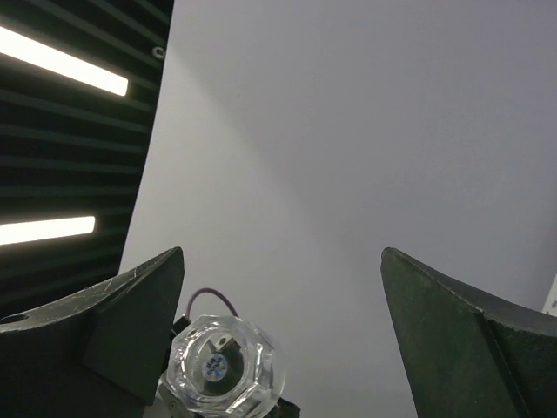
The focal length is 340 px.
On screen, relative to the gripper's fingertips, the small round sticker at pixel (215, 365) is lower.
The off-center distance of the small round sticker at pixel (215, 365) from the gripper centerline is 0.03 metres left.
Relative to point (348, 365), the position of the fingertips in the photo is higher.
